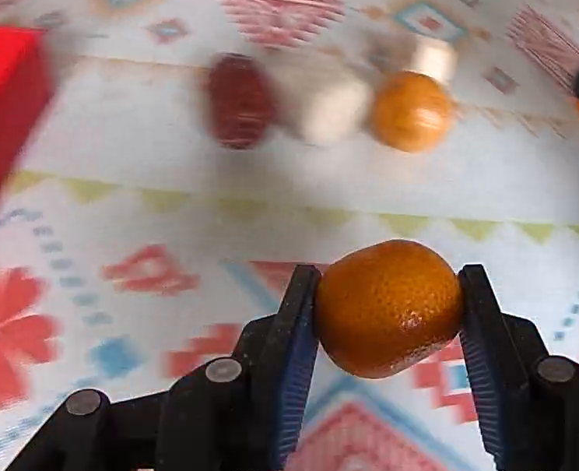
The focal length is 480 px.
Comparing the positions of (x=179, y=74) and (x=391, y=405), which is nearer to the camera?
(x=391, y=405)

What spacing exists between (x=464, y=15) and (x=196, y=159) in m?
0.206

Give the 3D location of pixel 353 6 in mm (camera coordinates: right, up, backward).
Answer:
(35, 135, -259)

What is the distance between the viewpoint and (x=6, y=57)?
0.175 meters

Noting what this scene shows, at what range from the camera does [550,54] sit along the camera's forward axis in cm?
26.5

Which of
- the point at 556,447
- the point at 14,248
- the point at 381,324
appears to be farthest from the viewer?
the point at 14,248

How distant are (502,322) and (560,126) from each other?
188mm

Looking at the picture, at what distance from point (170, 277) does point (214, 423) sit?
0.304ft

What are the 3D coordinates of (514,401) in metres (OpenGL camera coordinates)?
(0.036, -0.030, -0.072)

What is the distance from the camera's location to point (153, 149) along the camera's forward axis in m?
0.188

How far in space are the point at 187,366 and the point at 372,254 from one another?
0.075m

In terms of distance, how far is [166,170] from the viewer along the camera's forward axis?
0.604ft

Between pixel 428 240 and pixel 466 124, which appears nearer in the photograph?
pixel 428 240

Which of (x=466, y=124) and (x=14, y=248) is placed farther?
(x=466, y=124)

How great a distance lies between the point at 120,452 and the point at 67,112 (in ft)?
0.527

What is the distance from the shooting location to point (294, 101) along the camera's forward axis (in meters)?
0.176

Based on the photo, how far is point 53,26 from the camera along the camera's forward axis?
0.220 meters

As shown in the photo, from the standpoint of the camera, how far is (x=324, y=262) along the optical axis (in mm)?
171

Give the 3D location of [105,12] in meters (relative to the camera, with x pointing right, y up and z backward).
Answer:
(-0.107, 0.115, -0.230)

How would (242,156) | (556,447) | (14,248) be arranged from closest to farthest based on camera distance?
(556,447) < (14,248) < (242,156)

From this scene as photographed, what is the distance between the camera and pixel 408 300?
9.9cm

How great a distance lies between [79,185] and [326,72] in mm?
107

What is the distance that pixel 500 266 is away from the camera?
0.177 m
